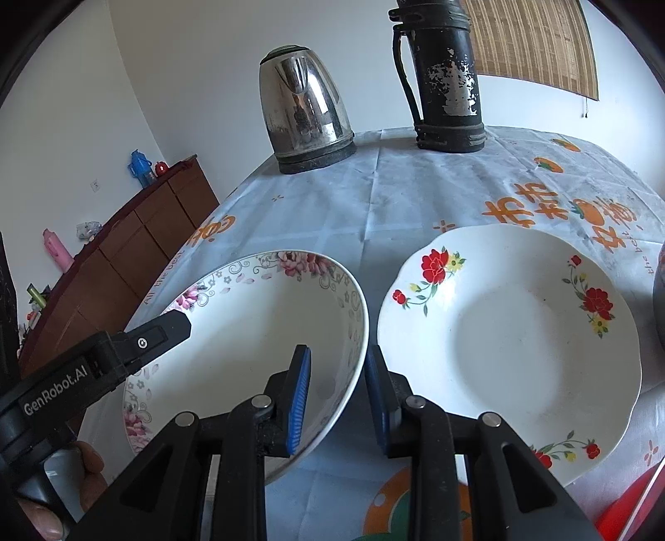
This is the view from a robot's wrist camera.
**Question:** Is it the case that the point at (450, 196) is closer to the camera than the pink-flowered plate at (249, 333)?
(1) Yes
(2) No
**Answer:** 2

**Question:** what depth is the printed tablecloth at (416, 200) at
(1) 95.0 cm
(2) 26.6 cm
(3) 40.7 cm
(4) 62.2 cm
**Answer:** 2

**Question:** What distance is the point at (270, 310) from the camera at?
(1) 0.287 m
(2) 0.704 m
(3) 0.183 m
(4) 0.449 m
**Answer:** 3

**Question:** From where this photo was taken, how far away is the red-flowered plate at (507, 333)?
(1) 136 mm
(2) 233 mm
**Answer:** 1

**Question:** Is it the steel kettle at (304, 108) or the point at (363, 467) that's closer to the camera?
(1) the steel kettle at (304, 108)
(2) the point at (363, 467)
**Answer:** 2

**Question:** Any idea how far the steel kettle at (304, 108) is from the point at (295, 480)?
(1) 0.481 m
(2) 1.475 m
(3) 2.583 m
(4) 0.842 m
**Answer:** 1

